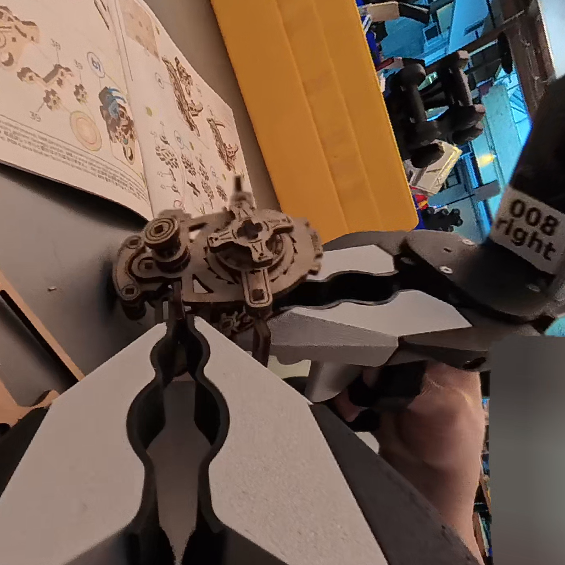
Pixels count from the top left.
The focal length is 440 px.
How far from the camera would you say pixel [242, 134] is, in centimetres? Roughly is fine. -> 39 cm
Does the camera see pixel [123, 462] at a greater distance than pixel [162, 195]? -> no
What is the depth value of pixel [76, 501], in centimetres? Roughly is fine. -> 6 cm
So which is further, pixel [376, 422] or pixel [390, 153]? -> pixel [390, 153]
